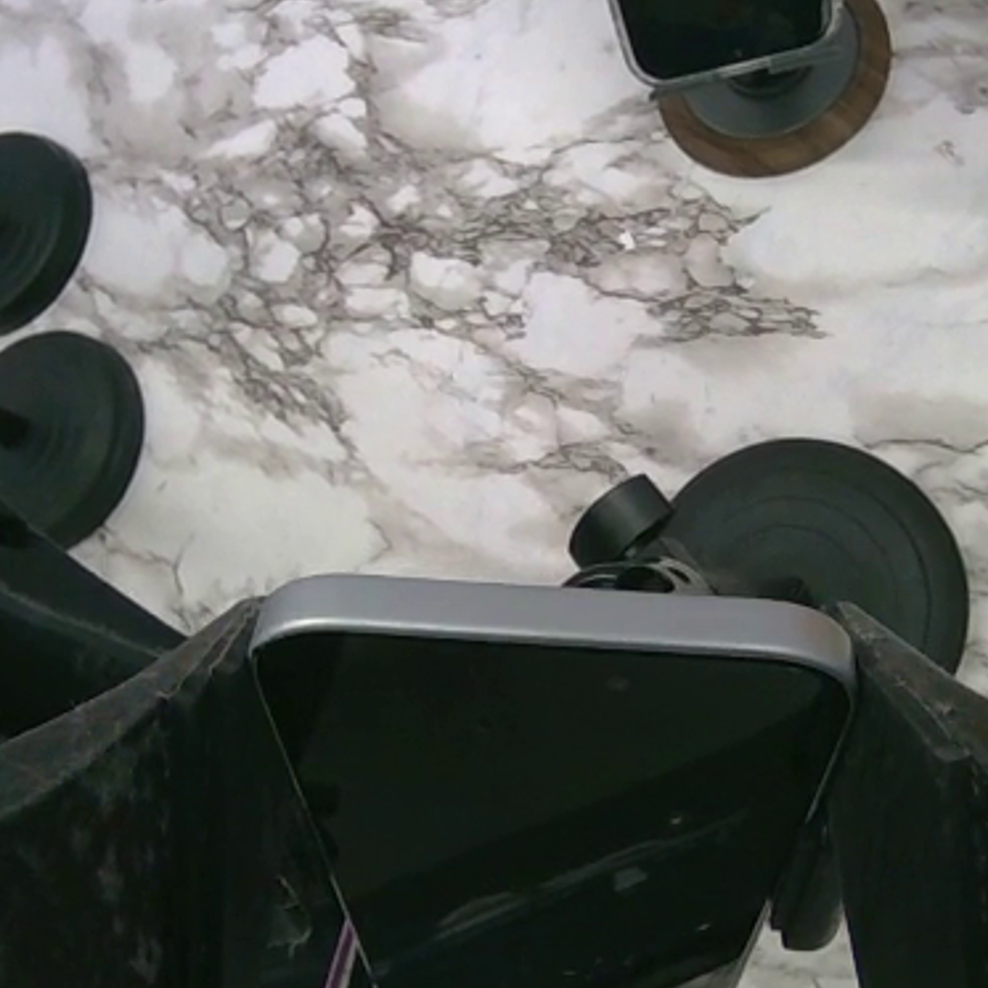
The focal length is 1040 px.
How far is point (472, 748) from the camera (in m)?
0.131
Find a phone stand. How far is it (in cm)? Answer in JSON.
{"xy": [756, 123], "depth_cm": 40.5}
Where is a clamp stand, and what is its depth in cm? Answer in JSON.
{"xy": [6, 215], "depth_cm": 53.4}
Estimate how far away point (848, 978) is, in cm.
33.8
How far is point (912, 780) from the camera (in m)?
0.101
